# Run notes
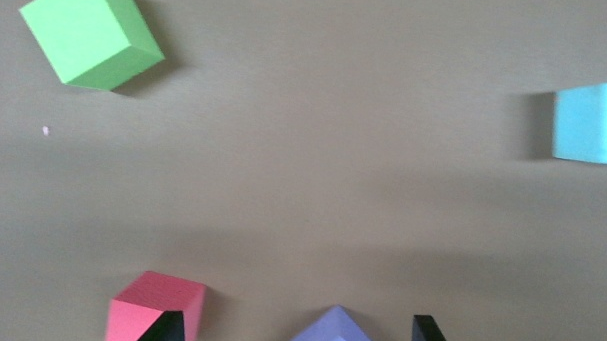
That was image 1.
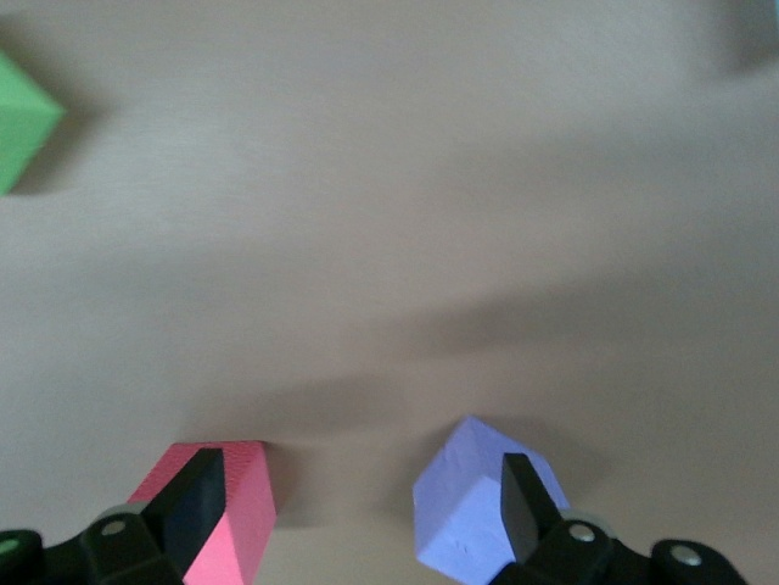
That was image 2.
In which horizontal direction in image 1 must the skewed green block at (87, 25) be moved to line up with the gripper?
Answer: right
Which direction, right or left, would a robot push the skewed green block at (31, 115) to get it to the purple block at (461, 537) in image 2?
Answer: right
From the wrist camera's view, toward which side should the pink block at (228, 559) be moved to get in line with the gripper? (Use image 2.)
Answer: right
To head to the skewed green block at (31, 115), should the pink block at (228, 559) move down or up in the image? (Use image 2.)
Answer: up
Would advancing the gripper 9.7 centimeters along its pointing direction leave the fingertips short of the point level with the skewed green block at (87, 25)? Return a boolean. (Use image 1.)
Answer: true
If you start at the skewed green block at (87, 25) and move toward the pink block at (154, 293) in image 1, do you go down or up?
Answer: down
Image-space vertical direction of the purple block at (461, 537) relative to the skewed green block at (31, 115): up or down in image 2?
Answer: down
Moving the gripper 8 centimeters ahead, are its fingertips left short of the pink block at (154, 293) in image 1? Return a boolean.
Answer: true
